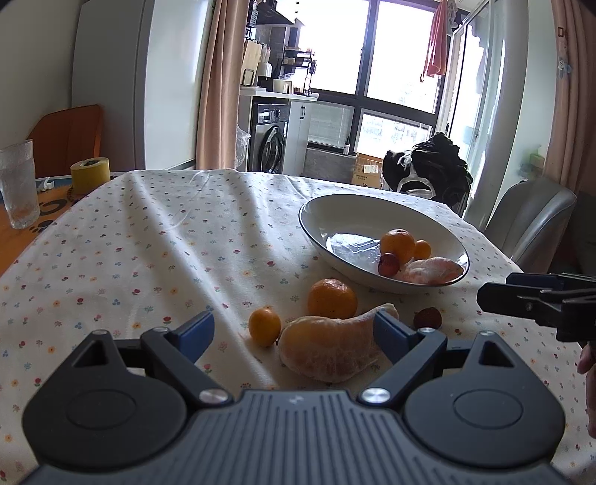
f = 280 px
Operator: Is it the case that the point at x=87, y=143 is closer to the camera than the point at x=287, y=336?
Robot: No
Operator: Q: distance between the point at x=87, y=143 and the point at x=333, y=128?
Robot: 244.2 centimeters
Operator: Give the depth of the point at x=125, y=238 relative to the camera.
Robot: 28.3 centimeters
Operator: how far away is the point at x=176, y=267 from the camera in this shot
Robot: 24.0 centimeters
Operator: What's the distance between the point at x=176, y=267 and the point at x=244, y=338?
Robot: 9.8 centimeters
Operator: If I'm looking through this camera, how far away is the point at x=333, y=128?
Robot: 269.9 centimeters
